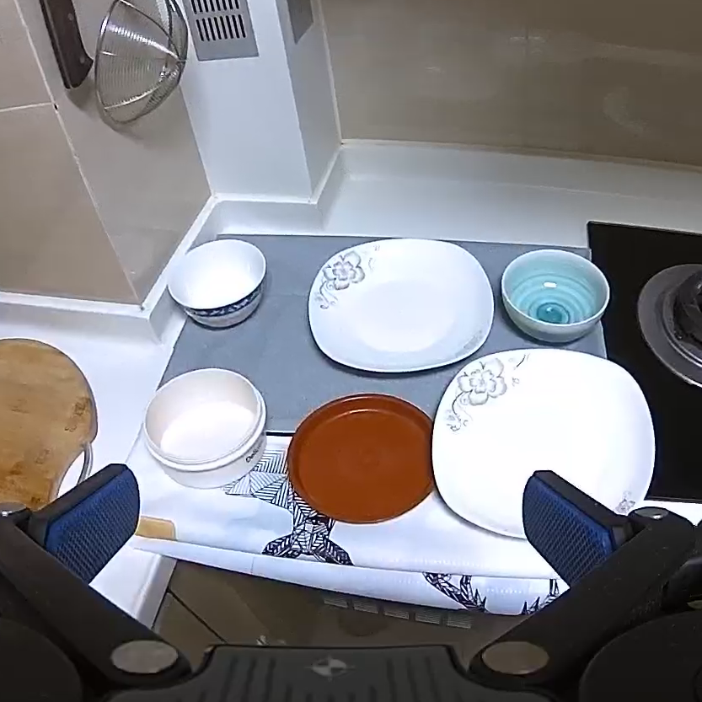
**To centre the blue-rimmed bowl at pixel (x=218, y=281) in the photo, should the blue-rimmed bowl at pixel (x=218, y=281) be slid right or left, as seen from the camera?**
Right.

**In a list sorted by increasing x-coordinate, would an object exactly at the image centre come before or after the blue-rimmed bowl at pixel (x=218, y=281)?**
After.

